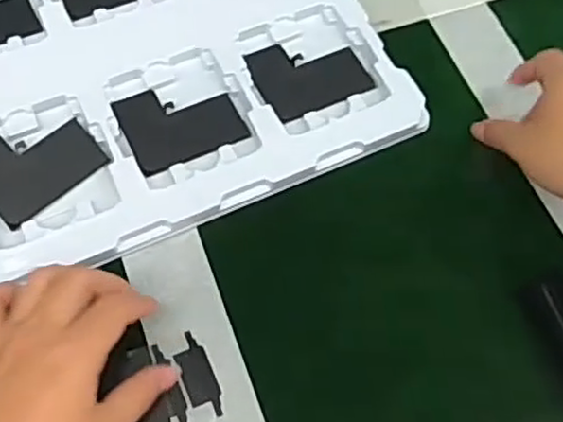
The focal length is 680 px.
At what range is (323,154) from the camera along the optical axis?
17.95 inches

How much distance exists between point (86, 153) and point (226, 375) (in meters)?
0.166

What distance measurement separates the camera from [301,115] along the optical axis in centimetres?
47.2

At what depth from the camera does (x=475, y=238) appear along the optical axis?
0.448 m

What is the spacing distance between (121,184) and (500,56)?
29.6cm

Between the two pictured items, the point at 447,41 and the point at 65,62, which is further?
the point at 447,41

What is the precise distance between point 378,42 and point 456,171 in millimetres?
111

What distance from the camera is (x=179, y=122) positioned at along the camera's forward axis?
0.458m

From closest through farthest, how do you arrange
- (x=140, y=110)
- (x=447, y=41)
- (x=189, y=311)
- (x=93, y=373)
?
(x=93, y=373) < (x=189, y=311) < (x=140, y=110) < (x=447, y=41)

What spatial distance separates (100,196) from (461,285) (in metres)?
0.230

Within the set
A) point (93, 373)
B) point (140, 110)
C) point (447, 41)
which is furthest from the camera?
point (447, 41)

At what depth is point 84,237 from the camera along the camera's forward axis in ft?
1.340

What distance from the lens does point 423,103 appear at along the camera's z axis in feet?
1.585

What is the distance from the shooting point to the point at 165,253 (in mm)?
425

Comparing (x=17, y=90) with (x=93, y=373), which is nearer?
(x=93, y=373)

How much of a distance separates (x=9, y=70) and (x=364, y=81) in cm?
24.9

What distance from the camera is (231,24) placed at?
49.0 cm

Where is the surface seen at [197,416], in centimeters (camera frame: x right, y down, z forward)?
(-4.9, 11.7, 39.3)

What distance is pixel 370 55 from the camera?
49.7 cm

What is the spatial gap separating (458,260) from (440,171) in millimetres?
65

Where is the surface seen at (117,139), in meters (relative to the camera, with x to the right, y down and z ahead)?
(-0.109, -0.047, 0.442)

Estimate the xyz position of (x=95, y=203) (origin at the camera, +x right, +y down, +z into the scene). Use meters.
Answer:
(-0.118, -0.004, 0.421)

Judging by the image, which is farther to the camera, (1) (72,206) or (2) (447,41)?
(2) (447,41)
